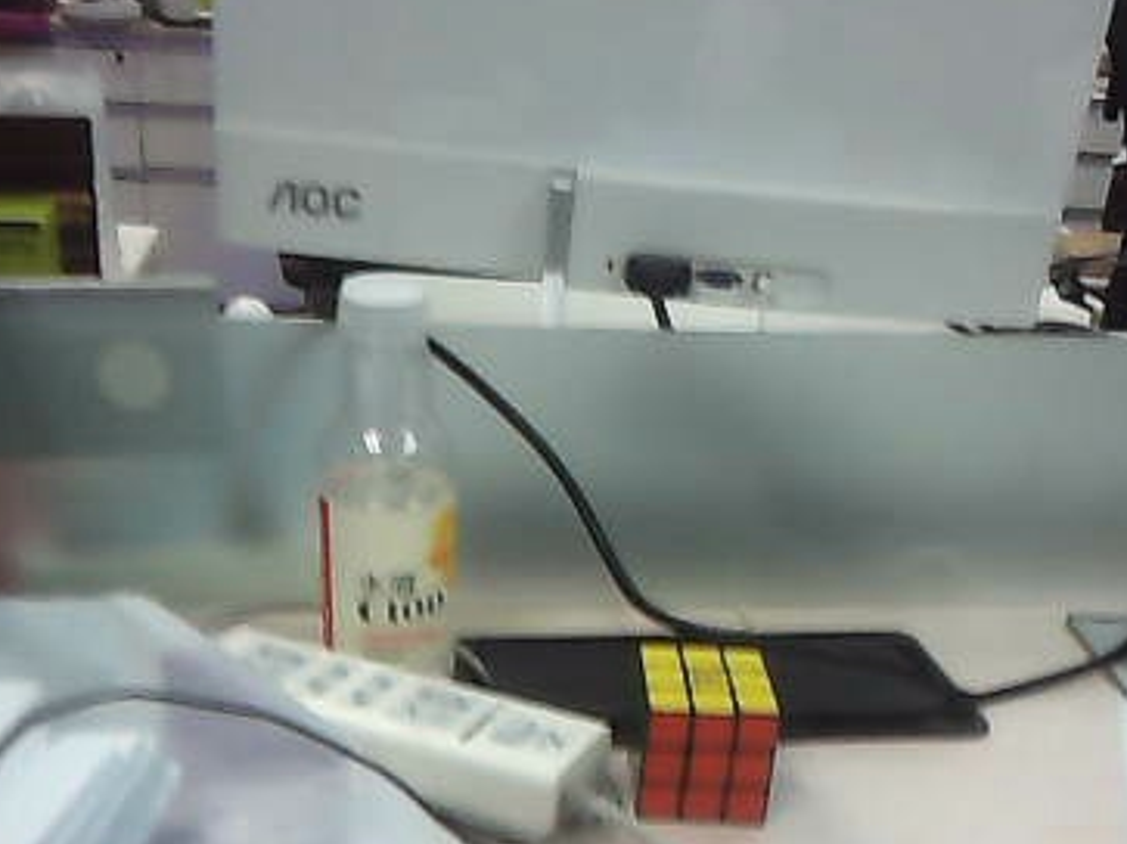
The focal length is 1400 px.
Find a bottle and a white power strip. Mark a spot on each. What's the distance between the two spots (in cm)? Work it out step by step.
Bottle: pixel (383, 491), depth ≈ 64.2 cm
White power strip: pixel (501, 761), depth ≈ 57.2 cm
Difference across the image ≈ 12.8 cm
Depth difference = 64.2 − 57.2 = 7.0 cm
Distance = √(difference across the image² + depth difference²) = √(12.8² + 7.0²) = 14.6 cm
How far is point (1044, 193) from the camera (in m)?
0.880
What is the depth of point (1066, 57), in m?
0.846
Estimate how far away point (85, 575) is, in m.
0.747
